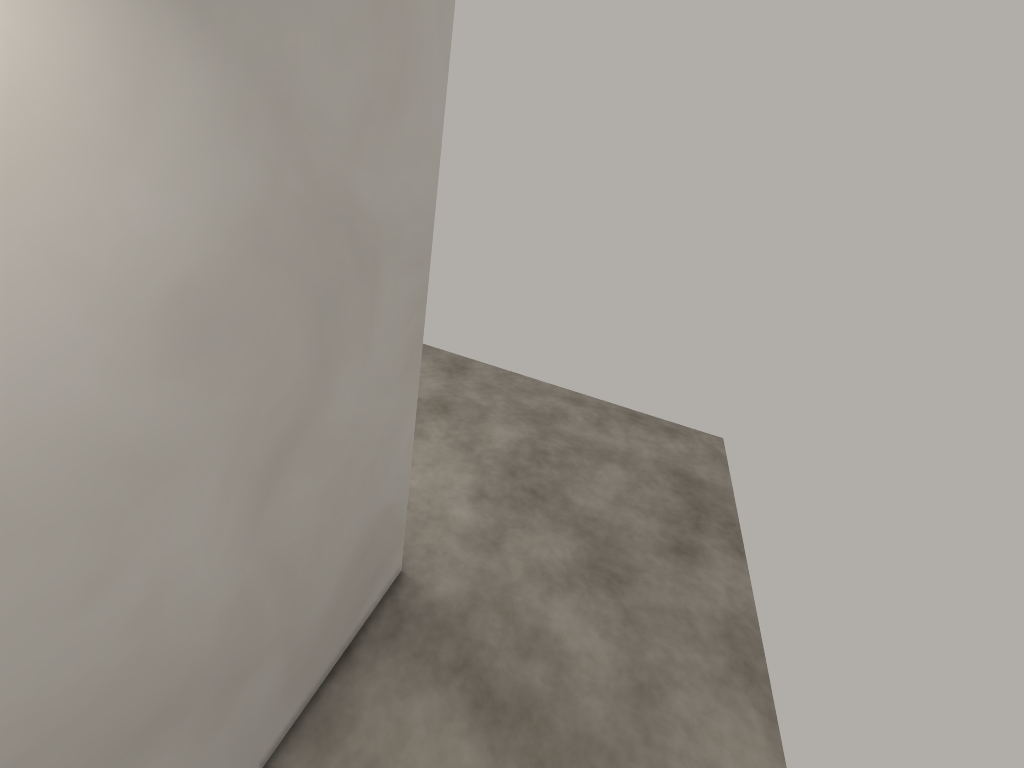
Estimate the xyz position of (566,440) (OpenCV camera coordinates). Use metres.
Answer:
(0.276, 0.287, 2.252)

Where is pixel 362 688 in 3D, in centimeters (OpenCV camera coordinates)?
(-37.2, 75.9, 110.6)

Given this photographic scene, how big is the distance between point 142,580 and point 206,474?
132 millimetres

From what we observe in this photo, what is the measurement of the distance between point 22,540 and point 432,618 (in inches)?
42.41

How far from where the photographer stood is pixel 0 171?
0.311 meters

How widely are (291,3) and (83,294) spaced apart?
0.371 metres

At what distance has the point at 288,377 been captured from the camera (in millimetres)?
652

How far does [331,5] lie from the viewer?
0.527 m

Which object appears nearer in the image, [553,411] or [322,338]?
[322,338]

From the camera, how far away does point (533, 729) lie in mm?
1095

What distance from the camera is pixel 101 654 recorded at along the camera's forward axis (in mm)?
500

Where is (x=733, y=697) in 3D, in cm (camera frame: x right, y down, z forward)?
(62.6, 88.6, 125.4)

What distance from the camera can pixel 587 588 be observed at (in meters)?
1.488

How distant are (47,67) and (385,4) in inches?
17.45

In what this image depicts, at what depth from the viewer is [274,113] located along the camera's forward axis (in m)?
0.499

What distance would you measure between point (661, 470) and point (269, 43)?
2.117 metres

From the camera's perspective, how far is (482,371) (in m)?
2.762

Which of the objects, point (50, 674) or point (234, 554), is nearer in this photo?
point (50, 674)

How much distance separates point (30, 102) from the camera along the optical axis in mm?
314

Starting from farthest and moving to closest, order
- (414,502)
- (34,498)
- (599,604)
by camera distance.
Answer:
(414,502) > (599,604) > (34,498)

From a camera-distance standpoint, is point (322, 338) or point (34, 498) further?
point (322, 338)

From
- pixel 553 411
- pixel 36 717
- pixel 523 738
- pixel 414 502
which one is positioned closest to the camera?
pixel 36 717

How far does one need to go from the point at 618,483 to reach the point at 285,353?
5.512 feet
